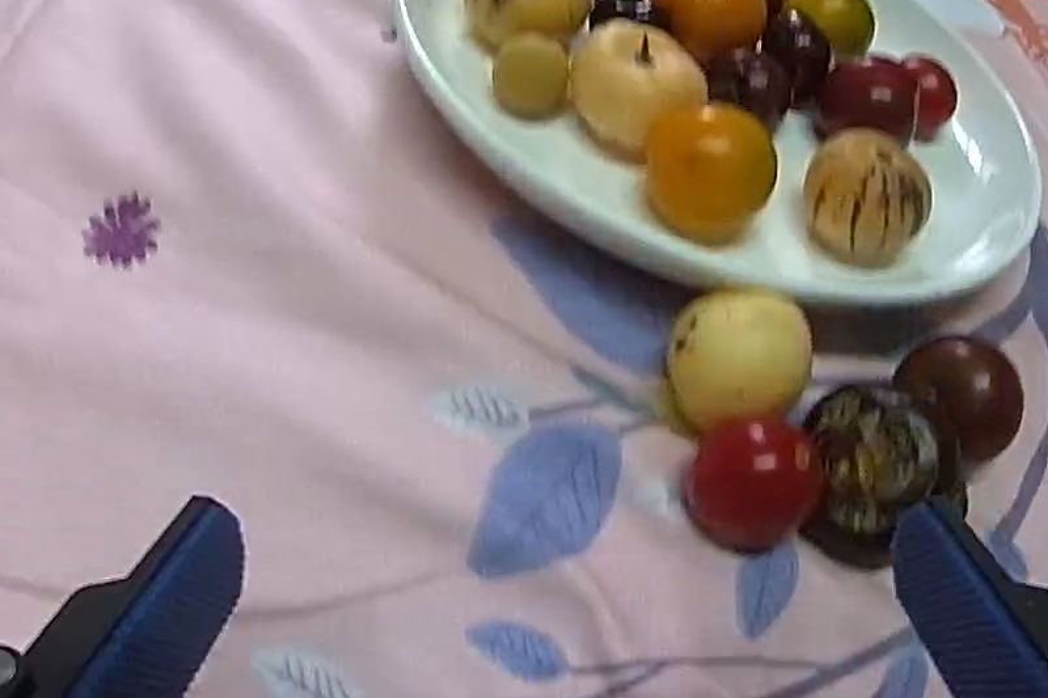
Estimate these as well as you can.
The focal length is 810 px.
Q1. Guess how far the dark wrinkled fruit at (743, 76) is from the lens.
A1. 27.6 cm

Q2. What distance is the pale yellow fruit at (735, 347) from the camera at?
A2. 18.7 cm

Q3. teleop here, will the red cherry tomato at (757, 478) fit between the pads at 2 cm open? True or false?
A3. false

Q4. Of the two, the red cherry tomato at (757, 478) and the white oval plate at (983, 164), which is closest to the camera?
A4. the red cherry tomato

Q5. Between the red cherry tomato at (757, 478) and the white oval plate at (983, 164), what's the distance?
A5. 20.3 cm

